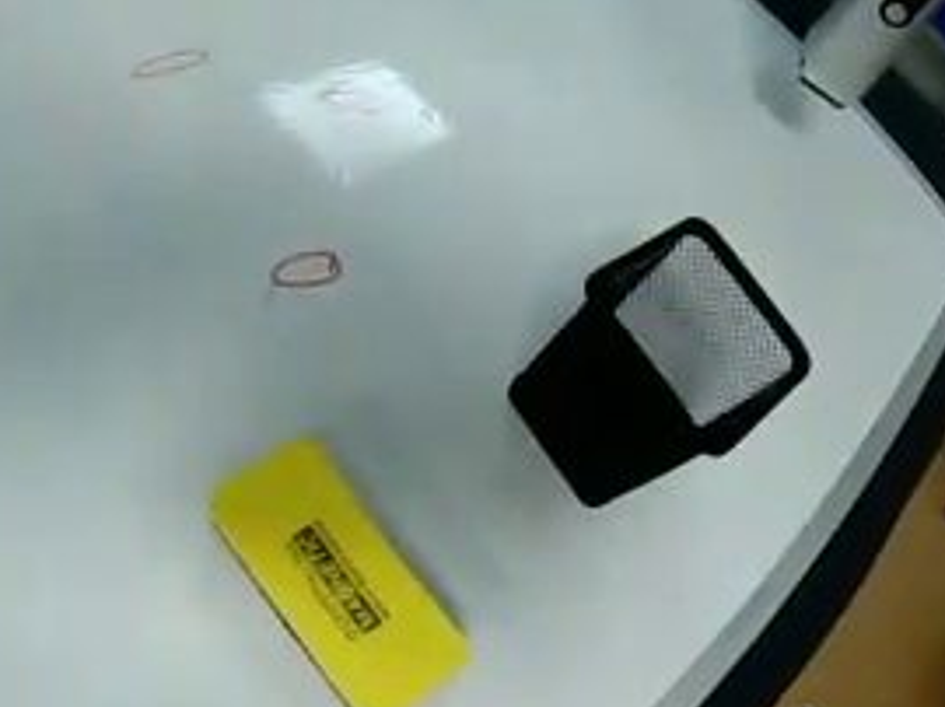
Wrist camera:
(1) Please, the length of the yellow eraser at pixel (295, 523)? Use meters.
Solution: 0.11 meters.
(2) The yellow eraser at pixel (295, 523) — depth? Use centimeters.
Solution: 27 centimeters.
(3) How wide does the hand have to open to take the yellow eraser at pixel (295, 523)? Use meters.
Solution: 0.05 meters.
